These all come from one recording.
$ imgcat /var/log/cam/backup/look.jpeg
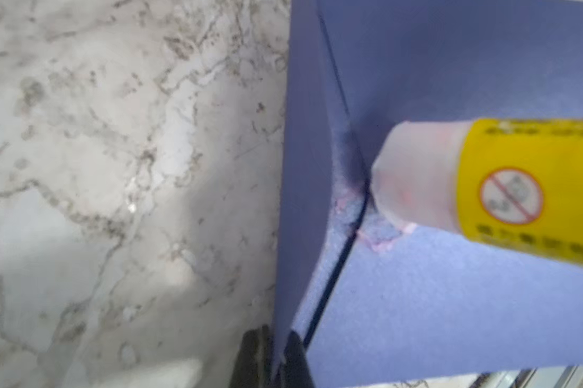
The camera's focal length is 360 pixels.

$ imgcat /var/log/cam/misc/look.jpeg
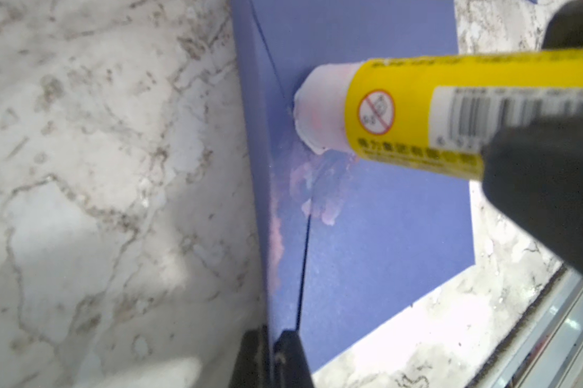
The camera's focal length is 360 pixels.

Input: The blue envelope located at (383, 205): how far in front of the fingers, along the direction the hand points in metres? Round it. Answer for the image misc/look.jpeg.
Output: 0.04 m in the pointing direction.
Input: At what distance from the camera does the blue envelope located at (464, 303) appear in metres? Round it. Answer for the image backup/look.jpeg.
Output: 0.12 m.
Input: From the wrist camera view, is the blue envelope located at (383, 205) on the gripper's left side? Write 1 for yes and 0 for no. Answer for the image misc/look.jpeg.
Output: 0
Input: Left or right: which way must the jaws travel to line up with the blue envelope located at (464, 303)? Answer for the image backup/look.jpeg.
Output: Should be right.
